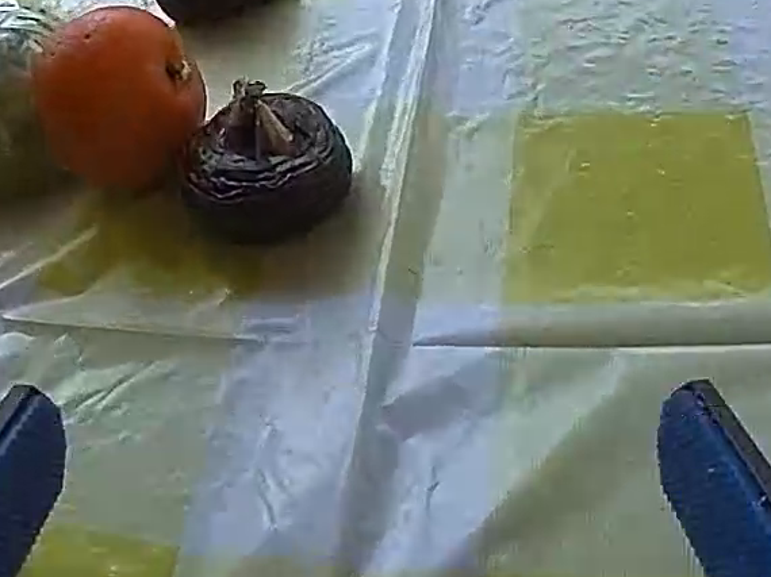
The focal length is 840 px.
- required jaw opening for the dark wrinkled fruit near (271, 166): 34mm
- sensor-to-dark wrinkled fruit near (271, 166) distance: 176mm
